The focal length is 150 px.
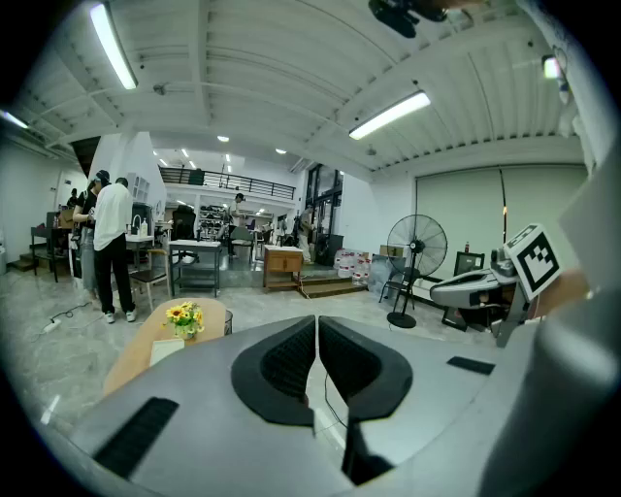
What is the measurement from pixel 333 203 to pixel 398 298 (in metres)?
3.77

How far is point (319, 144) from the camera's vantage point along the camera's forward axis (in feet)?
7.88

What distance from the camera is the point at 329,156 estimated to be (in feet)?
9.21

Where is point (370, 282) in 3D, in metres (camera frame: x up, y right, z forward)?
(-0.746, 1.130, 2.798)

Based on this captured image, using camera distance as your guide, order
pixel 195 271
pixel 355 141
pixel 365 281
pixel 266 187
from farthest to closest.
pixel 266 187, pixel 365 281, pixel 355 141, pixel 195 271

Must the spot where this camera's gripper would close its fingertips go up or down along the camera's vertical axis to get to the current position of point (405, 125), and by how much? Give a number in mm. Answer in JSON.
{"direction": "up", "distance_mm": 1873}

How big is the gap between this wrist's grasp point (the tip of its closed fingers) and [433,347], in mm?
78

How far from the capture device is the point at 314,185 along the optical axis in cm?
571.7

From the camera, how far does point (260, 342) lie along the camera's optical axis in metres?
0.06

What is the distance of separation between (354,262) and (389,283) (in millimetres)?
936

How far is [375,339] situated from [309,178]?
647.6 centimetres

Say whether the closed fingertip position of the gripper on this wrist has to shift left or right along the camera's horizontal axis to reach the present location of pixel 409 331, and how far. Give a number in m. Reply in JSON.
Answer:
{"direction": "right", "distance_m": 1.143}

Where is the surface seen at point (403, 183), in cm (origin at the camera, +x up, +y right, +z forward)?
(138.2, 197.5, 281.5)

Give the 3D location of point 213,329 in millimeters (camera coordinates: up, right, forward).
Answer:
(-458, -548, 644)

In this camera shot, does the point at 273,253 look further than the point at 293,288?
No

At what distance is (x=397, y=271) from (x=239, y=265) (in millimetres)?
2958

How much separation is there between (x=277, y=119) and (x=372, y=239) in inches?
125.32

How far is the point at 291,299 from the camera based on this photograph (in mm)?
2172

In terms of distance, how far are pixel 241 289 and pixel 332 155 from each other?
3172 millimetres

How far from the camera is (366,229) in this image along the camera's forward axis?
3.64 m

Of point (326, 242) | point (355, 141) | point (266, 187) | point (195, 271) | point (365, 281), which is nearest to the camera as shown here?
point (195, 271)

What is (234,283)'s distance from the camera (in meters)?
2.31

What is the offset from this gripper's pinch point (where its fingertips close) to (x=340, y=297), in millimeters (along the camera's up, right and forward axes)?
(-837, 440, 2317)

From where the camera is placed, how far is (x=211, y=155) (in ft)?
13.66

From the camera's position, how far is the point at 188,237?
7.958 ft

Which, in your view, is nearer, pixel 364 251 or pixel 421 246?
pixel 421 246

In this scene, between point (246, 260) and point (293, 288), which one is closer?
point (293, 288)
